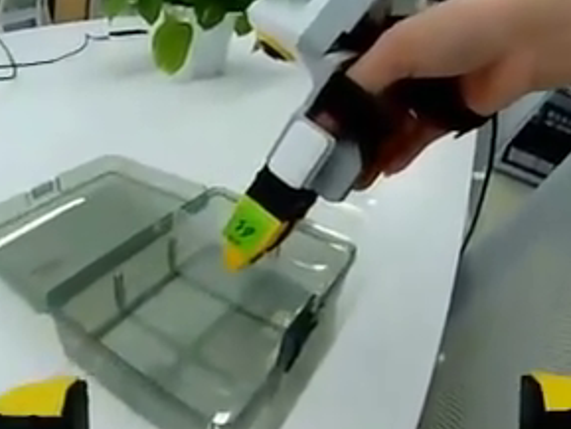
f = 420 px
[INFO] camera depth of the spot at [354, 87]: 20 cm
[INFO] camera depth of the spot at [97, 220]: 28 cm
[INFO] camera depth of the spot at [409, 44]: 19 cm
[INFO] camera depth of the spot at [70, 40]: 86 cm
